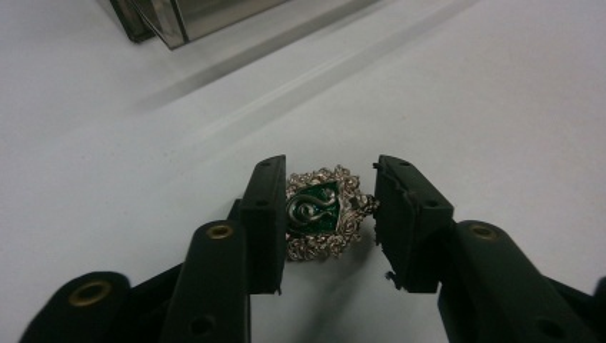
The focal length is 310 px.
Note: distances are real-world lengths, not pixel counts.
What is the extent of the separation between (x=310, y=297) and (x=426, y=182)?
0.053 metres

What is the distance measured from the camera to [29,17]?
18.7 cm

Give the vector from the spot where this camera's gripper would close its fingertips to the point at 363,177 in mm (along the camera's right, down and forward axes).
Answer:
(15, -5, 13)

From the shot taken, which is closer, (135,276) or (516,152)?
(135,276)

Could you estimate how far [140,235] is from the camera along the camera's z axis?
0.114 metres

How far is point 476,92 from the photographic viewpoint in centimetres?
15.2

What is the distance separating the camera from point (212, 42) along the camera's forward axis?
174mm

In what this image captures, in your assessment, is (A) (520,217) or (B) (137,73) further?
(B) (137,73)

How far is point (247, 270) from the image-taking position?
0.065 metres

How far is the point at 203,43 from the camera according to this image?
6.81 inches

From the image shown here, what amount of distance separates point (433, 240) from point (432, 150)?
71mm

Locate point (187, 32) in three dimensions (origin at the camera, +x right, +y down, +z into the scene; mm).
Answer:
(-44, -53, 117)

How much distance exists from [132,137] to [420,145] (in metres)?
0.128

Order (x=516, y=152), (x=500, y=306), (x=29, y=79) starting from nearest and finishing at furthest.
1. (x=500, y=306)
2. (x=516, y=152)
3. (x=29, y=79)

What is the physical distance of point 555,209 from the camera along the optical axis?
119 mm

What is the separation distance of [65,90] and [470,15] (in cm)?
23.1

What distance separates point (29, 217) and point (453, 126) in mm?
179

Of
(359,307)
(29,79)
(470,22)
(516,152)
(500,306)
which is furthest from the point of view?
(470,22)

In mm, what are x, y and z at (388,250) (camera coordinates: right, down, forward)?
(24, 22, 88)

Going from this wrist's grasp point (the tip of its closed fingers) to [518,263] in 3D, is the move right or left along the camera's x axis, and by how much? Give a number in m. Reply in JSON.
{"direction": "right", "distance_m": 0.031}

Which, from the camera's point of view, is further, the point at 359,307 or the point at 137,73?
the point at 137,73

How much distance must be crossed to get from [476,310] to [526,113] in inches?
5.02

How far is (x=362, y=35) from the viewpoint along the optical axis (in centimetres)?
17.7

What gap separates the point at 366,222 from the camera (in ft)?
0.372

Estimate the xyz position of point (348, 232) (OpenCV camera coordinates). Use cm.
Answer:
(1.5, 2.0, 10.4)

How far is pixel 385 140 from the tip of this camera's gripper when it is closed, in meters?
0.041

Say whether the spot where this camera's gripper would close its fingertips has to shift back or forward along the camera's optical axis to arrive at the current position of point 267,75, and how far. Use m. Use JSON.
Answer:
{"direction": "forward", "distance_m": 0.046}
